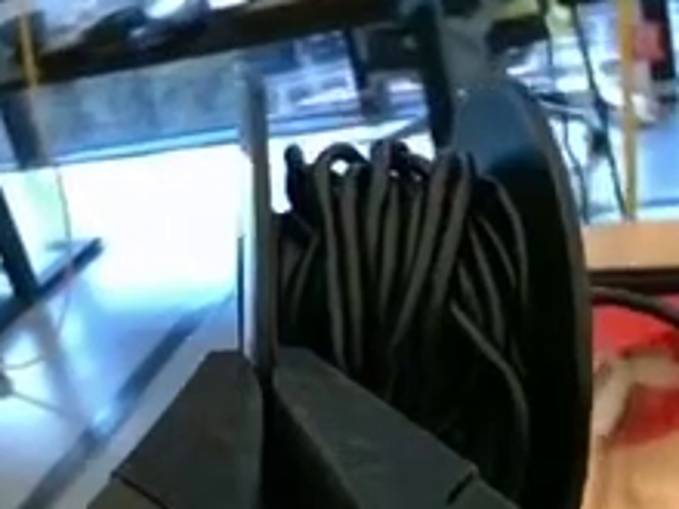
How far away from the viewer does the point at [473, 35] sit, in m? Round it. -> 2.68 metres, roughly.
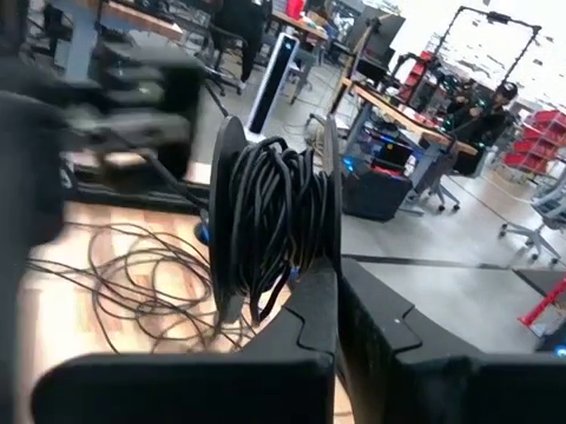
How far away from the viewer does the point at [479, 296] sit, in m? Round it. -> 2.60 metres, roughly.
